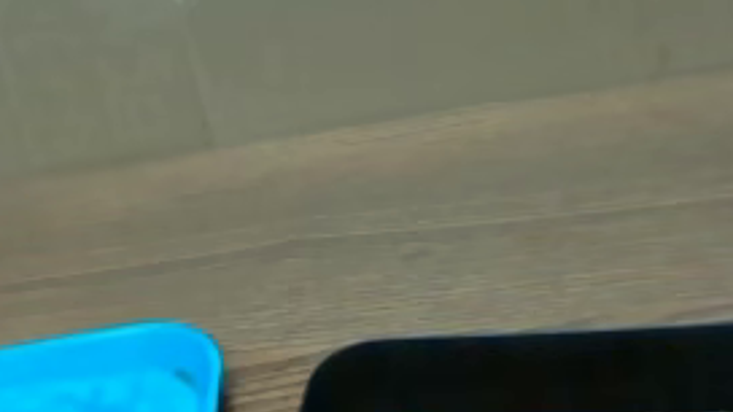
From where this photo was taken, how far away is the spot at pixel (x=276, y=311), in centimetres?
45.2 centimetres
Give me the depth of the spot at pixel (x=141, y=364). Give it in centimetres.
42.4 centimetres
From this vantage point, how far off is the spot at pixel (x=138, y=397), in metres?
0.405 metres
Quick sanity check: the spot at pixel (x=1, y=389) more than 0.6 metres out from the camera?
No
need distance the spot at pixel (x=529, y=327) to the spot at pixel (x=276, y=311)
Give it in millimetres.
129 millimetres
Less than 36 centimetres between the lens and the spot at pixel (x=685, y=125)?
No
